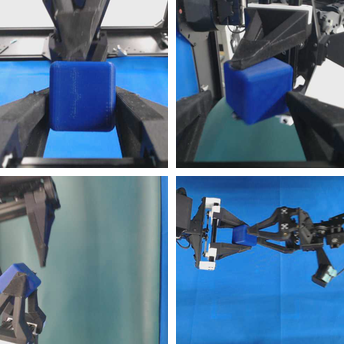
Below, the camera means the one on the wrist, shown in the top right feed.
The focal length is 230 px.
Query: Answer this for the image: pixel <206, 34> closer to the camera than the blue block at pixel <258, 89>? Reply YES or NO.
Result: NO
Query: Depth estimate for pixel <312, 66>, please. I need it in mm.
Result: Approx. 256 millimeters
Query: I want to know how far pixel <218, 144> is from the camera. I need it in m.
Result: Approx. 0.678 meters
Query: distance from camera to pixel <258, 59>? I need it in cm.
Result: Approx. 16.9 centimeters
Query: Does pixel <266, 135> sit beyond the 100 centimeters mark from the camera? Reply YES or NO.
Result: NO
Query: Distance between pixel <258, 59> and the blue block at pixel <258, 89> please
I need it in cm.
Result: Approx. 2.3 centimeters
